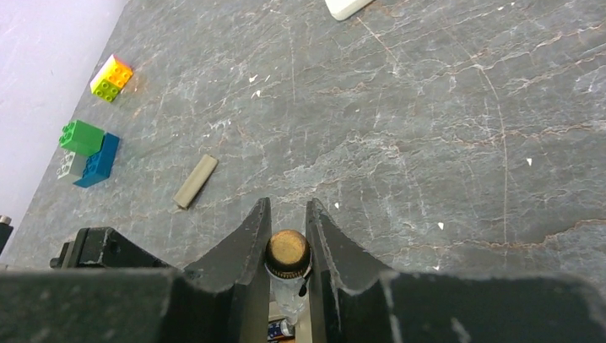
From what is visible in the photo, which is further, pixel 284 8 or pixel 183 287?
pixel 284 8

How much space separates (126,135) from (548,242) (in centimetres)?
49.8

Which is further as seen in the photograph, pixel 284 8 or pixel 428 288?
pixel 284 8

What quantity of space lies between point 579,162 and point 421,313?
0.651 feet

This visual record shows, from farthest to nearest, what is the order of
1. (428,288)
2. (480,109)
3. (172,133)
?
1. (172,133)
2. (480,109)
3. (428,288)

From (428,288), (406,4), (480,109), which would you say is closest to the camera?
(428,288)

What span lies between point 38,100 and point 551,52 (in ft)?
2.68

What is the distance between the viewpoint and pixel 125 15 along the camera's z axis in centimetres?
72.8

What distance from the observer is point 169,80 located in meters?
0.49

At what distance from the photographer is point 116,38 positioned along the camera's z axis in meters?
0.70

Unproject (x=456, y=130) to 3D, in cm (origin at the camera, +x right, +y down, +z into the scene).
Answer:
(9.5, -2.5, 22.7)

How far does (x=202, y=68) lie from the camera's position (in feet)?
1.46

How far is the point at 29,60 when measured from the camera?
0.68 meters

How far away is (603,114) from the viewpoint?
0.19m

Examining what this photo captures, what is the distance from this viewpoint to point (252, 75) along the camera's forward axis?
37.7 centimetres

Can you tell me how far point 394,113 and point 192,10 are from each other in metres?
0.41

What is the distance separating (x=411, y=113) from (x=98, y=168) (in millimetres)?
415

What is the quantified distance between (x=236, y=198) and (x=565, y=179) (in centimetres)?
23.3

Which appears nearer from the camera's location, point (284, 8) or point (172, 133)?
point (284, 8)

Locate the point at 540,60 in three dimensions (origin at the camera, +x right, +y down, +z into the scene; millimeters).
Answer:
(139, -65, 214)

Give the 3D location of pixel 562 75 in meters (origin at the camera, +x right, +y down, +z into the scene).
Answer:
(0.144, -0.053, 0.203)

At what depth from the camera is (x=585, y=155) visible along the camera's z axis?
18.3 cm

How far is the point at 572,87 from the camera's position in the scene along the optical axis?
19.8 centimetres
